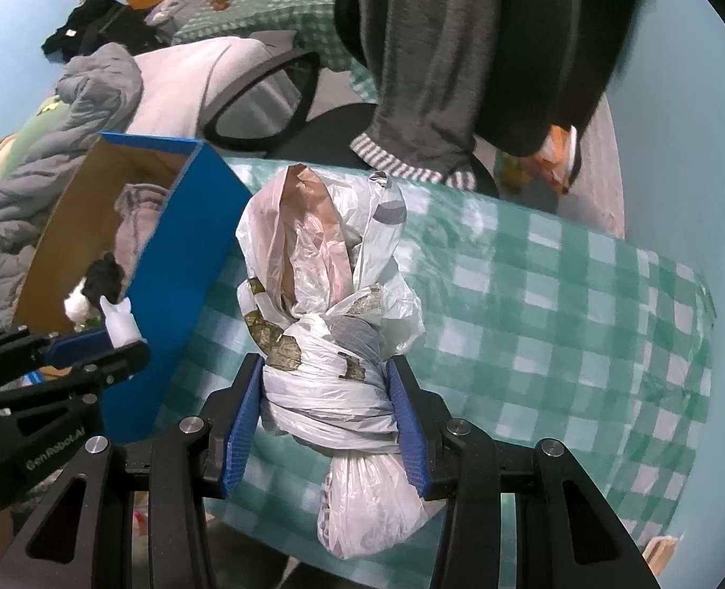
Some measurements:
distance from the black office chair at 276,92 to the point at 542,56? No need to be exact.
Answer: 105 centimetres
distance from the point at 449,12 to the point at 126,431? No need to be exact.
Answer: 67 centimetres
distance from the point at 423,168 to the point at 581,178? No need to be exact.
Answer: 67 centimetres
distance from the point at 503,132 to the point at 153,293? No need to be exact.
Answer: 52 centimetres
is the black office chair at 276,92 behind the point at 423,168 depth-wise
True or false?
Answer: True
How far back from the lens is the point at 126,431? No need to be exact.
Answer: 24 centimetres
